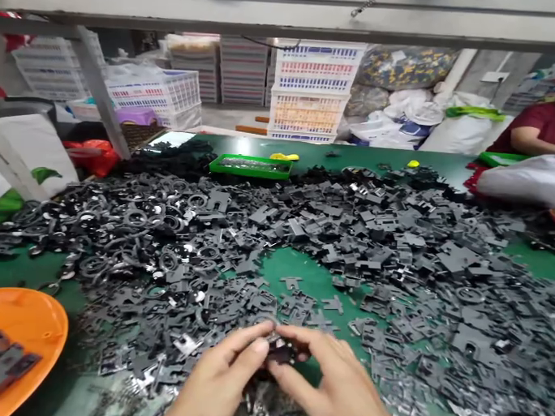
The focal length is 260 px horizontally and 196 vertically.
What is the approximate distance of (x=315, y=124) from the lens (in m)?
2.063

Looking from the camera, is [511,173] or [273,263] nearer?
[273,263]

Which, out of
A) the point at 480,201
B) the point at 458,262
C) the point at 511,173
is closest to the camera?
the point at 458,262

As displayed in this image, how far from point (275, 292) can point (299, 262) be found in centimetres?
9.6

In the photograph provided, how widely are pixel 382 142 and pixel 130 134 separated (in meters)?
2.060

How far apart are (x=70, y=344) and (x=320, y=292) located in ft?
1.205

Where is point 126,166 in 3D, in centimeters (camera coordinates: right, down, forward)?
(-46.6, -16.9, 75.2)

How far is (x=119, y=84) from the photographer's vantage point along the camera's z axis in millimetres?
2211

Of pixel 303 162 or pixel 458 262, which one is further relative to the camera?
pixel 303 162

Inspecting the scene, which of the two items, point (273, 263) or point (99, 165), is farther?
point (99, 165)

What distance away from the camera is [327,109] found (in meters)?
1.995

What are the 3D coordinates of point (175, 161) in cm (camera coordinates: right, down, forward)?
(-32.2, -19.4, 77.6)

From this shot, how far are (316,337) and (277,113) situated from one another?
2199 millimetres

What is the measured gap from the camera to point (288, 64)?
5.690 ft

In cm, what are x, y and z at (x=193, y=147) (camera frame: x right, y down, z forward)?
(-32.7, -31.3, 96.1)

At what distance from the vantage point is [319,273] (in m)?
0.497

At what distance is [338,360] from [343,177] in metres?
0.604

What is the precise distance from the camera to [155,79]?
2227mm

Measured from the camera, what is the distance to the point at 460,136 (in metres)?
2.058

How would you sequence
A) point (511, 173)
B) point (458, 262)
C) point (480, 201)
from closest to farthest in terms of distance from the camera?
1. point (458, 262)
2. point (511, 173)
3. point (480, 201)

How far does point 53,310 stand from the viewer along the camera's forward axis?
0.349 metres

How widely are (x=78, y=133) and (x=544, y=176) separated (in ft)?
5.690

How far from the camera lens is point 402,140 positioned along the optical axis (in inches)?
92.82
